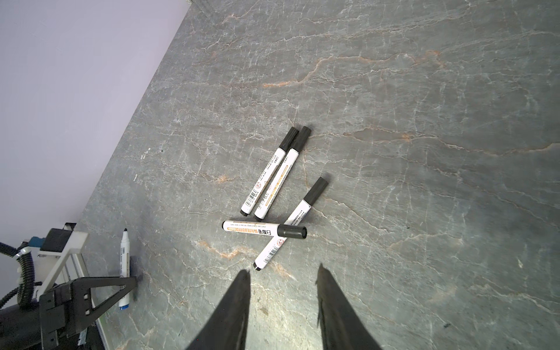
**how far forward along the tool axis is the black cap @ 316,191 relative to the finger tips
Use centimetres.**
About 13.9 cm.

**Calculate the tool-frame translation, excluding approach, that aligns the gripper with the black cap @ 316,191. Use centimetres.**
4.2 cm right, then 4.3 cm down.

